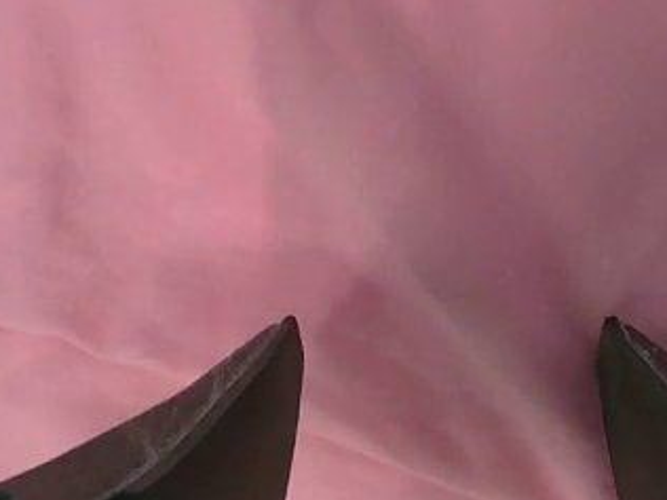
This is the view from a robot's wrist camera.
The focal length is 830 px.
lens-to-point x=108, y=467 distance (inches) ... 3.5
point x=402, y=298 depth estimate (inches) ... 6.2
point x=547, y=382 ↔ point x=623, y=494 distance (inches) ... 1.1
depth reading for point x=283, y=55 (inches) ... 6.3
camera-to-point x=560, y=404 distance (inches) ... 5.9
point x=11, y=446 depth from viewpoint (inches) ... 8.3
